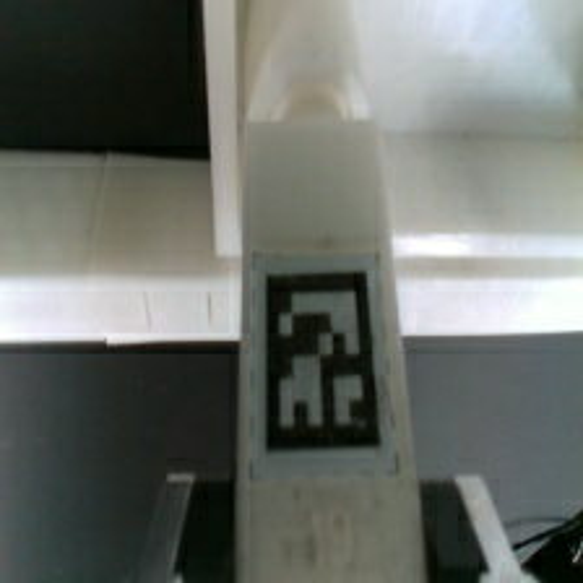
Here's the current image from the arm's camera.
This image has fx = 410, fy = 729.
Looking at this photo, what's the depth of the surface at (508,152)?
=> 0.148 m.
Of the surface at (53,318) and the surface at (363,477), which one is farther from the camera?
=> The surface at (53,318).
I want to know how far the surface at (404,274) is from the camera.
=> Maybe 0.136 m.
